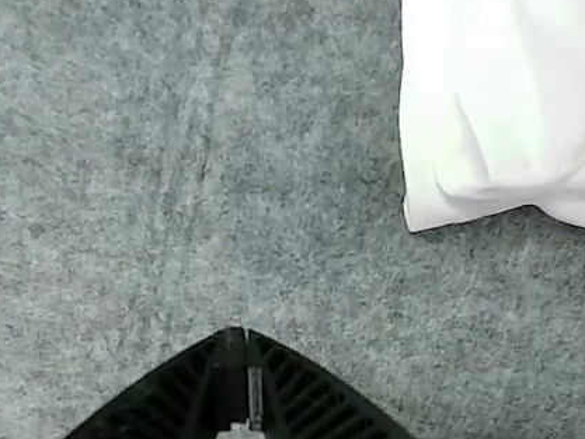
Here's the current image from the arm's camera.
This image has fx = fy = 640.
**i need the depth for the spot at pixel (114,118)
(Unit: cm)**
roughly 17.1 cm

**what is distance of the spot at pixel (243,156) to the camera
(Unit: cm)**
roughly 17.4 cm

**Range to the spot at pixel (176,386), in cm?**
roughly 11.0 cm

**need distance the spot at pixel (552,278) to the spot at pixel (521,7)
(Unit: cm)**
roughly 7.4 cm

**Does the spot at pixel (218,389) or the spot at pixel (494,279) sit farther from the camera?**
the spot at pixel (494,279)

**What depth does the camera see the spot at pixel (552,278) at, in cm?**
roughly 18.4 cm

**What's the depth to the spot at pixel (521,7), in cm?**
roughly 16.5 cm

**I want to know how far the spot at pixel (176,386) is from the spot at pixel (494,279). (Unit: cm)**
roughly 10.8 cm

